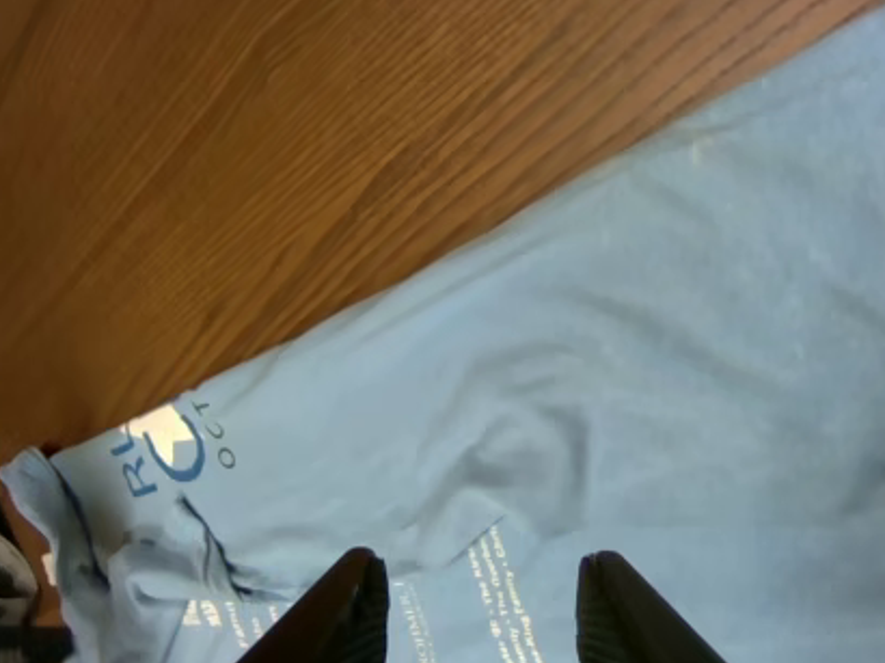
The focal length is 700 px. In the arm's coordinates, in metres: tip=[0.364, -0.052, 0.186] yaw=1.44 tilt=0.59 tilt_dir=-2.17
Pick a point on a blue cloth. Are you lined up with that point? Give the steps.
Blue cloth: pixel (775, 372)
Going straight down, the gripper lands at: (750, 347)
Offset right in the image: about 0.009 m
Offset up in the image: about -0.008 m
Image right, in the arm's axes = (cos(yaw), sin(yaw)) = (cos(1.44), sin(1.44)) = (0.130, 0.991)
Image up, in the arm's axes = (-sin(yaw), cos(yaw)) = (-0.991, 0.130)
Move = offset right * image right + offset up * image up = 0.009 * (0.130, 0.991) + (-0.008) * (-0.991, 0.130) = (0.009, 0.008) m
New position = tip + move = (0.364, -0.052) + (0.009, 0.008) = (0.373, -0.044) m
Length of the move = sqrt(0.009^2 + 0.008^2) = 0.012 m
Lined up (within 0.02 m)? 0.012 < 0.02, so yes
